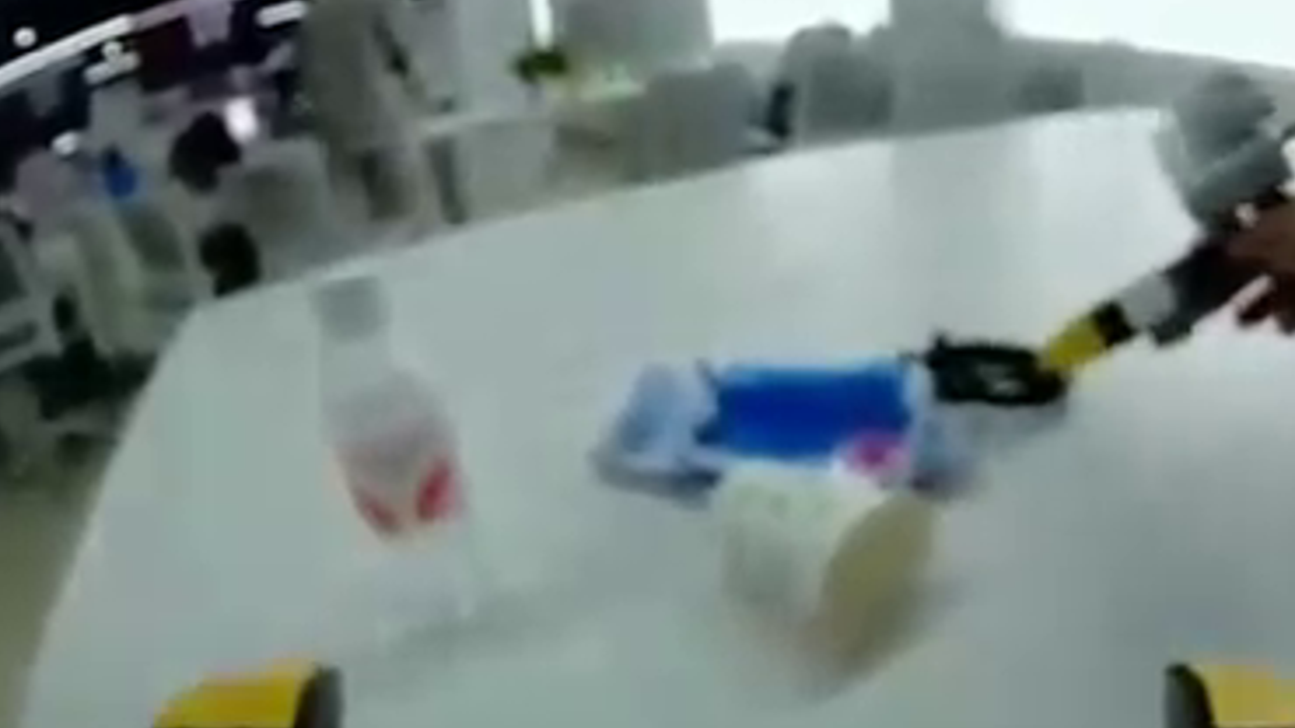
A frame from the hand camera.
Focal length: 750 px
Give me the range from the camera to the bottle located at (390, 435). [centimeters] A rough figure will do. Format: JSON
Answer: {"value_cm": 29}
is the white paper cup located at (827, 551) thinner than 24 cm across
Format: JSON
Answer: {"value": true}
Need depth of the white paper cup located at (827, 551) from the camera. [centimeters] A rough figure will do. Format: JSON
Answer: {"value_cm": 28}
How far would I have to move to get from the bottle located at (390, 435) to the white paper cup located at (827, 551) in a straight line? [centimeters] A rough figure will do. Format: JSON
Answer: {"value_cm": 19}
